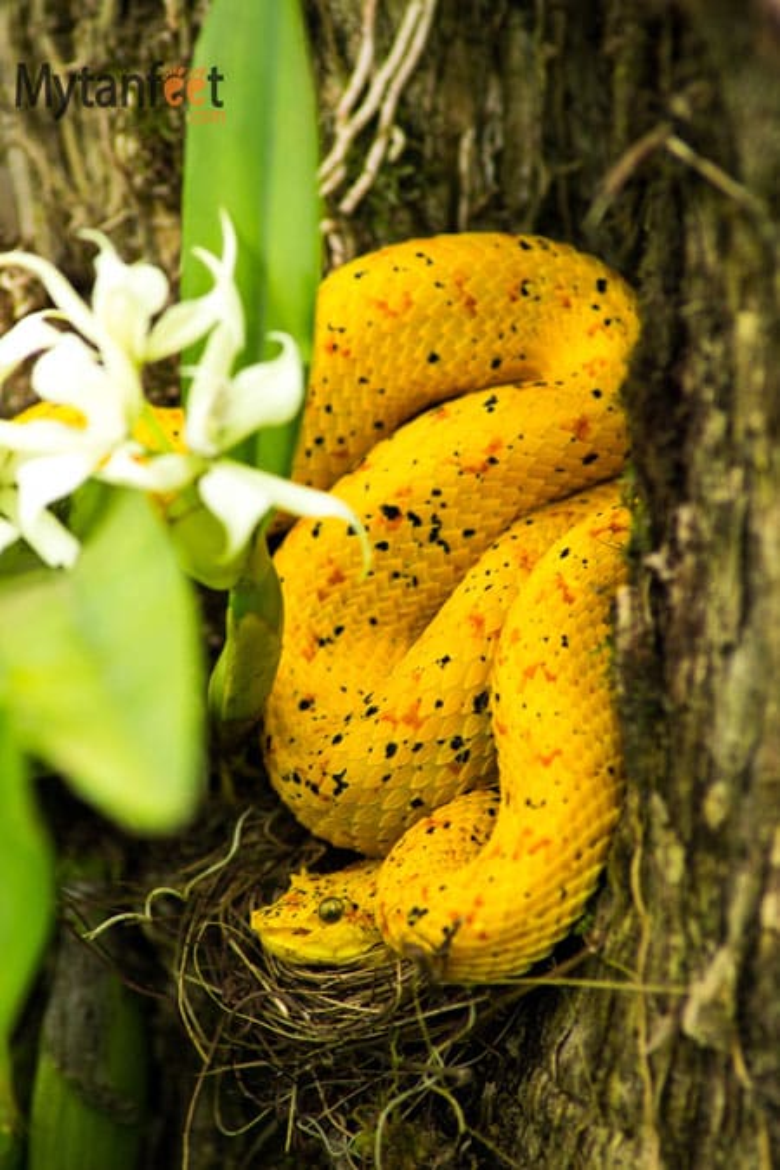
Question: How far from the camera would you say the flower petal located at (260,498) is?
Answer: 40.5cm.

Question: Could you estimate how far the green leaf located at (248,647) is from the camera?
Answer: 47.7cm.

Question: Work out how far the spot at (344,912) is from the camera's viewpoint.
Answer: 49.6cm.

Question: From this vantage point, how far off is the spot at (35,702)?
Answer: 37.2cm.

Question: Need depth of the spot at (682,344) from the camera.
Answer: 40.6cm.

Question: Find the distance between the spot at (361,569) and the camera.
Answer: 52.7cm.

